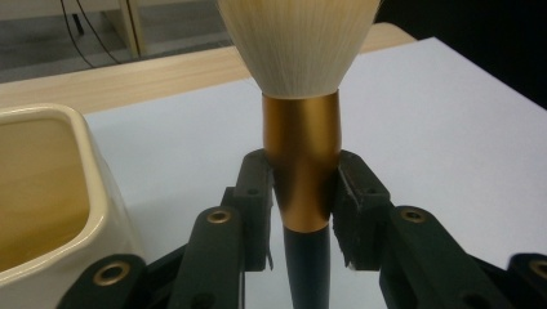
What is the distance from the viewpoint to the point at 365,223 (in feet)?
0.214

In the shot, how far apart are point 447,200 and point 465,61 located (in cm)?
33.7

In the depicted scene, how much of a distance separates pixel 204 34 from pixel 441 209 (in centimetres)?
167.4

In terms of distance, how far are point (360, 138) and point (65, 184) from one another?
0.881ft

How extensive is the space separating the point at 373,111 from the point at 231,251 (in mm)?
328

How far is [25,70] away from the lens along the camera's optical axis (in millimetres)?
1212

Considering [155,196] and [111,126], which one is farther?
[111,126]

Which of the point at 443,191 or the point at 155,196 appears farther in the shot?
the point at 443,191

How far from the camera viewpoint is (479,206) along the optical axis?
0.919 feet

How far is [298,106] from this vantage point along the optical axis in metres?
0.071

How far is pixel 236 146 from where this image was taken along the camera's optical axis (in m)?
0.276

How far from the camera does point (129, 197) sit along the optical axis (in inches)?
8.76

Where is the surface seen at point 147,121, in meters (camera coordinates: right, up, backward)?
(-0.125, 0.033, -0.276)

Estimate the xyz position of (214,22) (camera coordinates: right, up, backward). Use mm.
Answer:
(-368, 823, -1736)

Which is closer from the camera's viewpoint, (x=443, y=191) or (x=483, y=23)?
(x=443, y=191)

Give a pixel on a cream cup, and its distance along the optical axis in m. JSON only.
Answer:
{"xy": [44, 193], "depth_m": 0.157}

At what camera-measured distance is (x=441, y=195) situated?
28.1 cm

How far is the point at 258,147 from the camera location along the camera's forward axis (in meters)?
0.281
